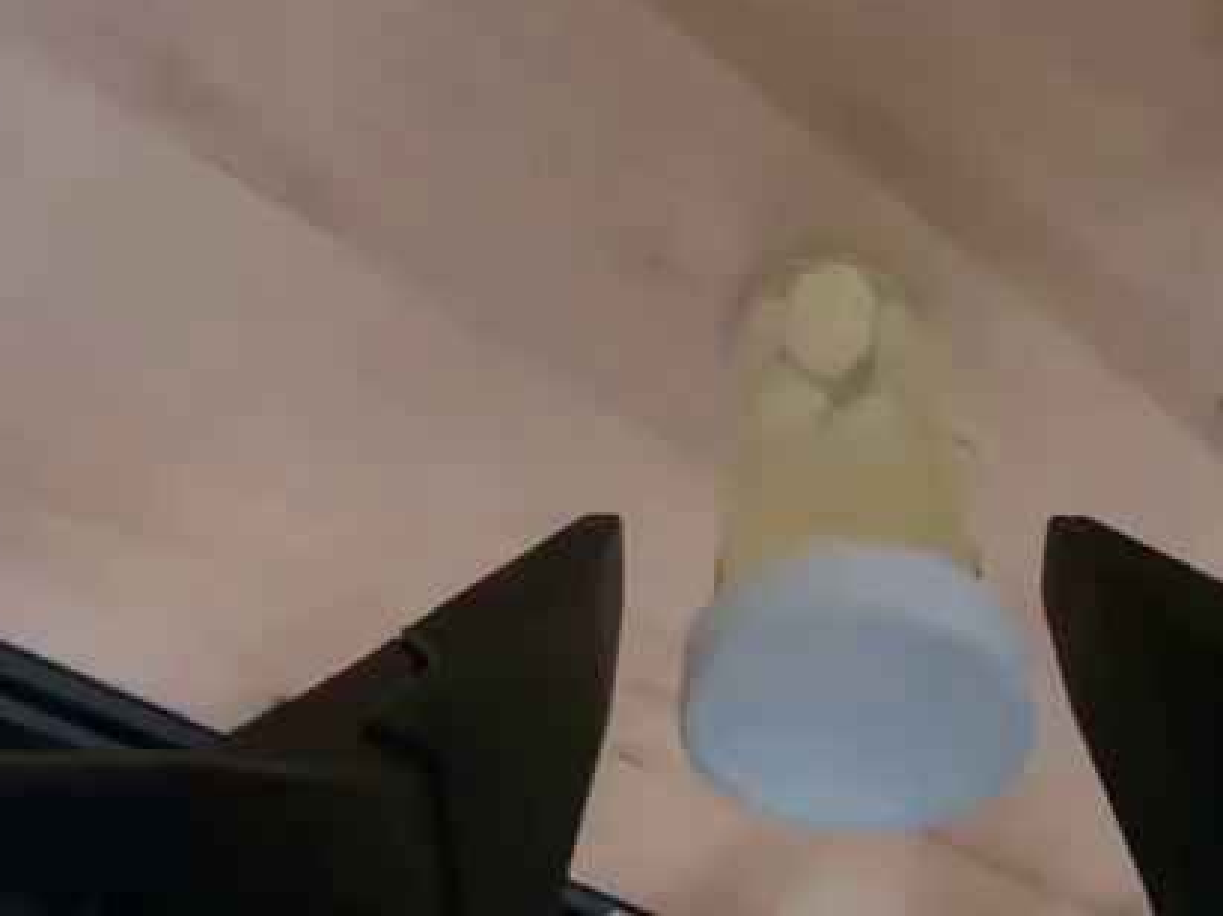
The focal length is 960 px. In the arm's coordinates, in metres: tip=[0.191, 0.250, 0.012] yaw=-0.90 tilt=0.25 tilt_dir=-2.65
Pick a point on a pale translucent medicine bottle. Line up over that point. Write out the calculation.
Pale translucent medicine bottle: at (858, 703)
Spot straight below the gripper: (843, 433)
Gap right in the picture ≈ -0.002 m
Gap up in the picture ≈ 0.023 m, after correcting for the viewing angle (in raw pixels, the point is below the landing spot)
Picture right, in the arm's axes = (cos(yaw), sin(yaw)) = (cos(-0.90), sin(-0.90)) = (0.622, -0.783)
Picture up, in the arm's axes = (-sin(yaw), cos(yaw)) = (0.783, 0.622)
Move = gap right × picture right + gap up × picture up = -0.002 × (0.622, -0.783) + 0.023 × (0.783, 0.622) = (0.017, 0.016) m
Target = tip + move = (0.191, 0.250) + (0.017, 0.016) = (0.208, 0.266) m
Length of the move = √(0.017² + 0.016²) = 0.023 m
Lined up to begin with (within 0.02 m)? 0.023 ≥ 0.02, so no
